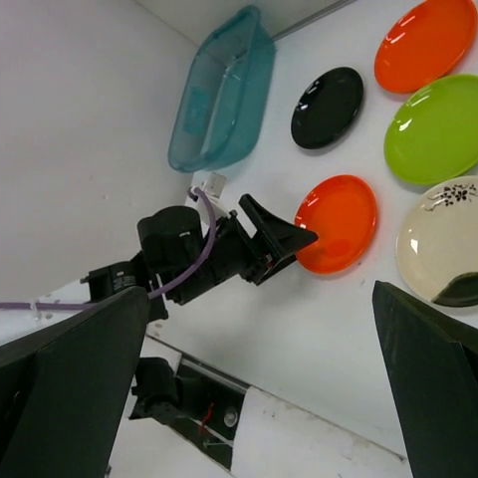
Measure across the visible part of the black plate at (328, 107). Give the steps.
Real span ≈ 14.9 cm
Edge pixels: (298, 145), (356, 72)
Span in pixels = √((356 - 298)² + (145 - 72)²) = 93 px
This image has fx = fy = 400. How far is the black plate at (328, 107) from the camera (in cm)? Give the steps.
Depth = focal length · real span / span in pixels = 400 · 14.9 / 93 = 64.1 cm
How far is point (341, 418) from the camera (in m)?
0.483
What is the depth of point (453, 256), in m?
0.443
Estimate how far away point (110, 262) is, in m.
0.858
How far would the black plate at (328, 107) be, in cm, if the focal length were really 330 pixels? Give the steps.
Depth = focal length · real span / span in pixels = 330 · 14.9 / 93 = 52.9 cm
